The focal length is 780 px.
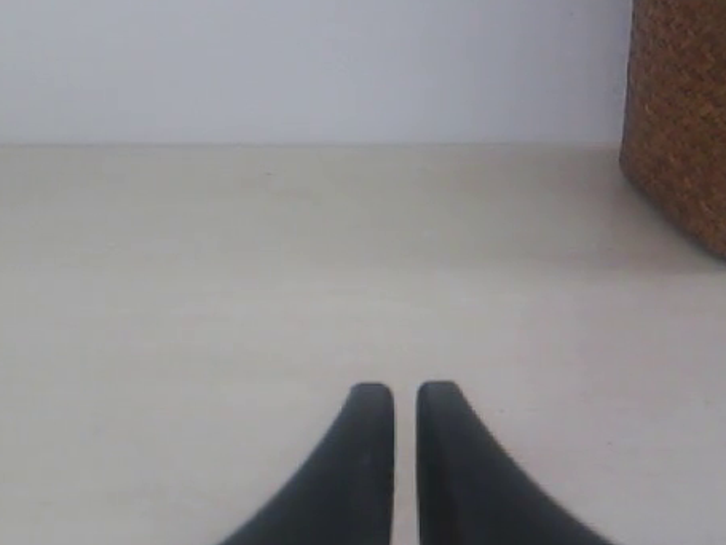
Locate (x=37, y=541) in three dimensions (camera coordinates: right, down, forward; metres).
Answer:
(-0.133, 0.110, 0.335)

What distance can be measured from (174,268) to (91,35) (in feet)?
0.792

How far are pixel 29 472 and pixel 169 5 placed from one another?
391 mm

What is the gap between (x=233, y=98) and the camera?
66.0cm

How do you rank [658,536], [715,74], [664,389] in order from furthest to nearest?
[715,74], [664,389], [658,536]

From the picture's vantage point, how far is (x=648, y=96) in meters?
0.523

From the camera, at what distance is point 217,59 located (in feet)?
2.107

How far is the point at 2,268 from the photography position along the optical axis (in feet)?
1.690

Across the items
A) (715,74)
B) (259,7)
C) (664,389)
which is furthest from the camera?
(259,7)

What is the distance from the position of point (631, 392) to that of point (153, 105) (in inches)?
17.96

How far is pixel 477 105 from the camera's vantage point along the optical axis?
0.658 m

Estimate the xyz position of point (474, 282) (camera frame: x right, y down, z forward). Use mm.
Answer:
(71, 7, 493)

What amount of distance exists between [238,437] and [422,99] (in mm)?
371

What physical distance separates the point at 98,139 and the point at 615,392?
1.594 ft

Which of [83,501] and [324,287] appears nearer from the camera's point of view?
[83,501]

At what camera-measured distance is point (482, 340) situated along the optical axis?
0.443 metres

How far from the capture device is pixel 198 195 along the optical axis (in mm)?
599

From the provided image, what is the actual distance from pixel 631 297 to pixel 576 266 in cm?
4.4

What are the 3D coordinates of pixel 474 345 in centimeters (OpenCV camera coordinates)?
(6.3, 4.1, 43.8)

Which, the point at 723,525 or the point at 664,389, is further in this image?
the point at 664,389

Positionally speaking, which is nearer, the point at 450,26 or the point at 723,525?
the point at 723,525

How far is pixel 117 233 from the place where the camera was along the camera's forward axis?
0.551 m

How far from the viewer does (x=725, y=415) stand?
387mm
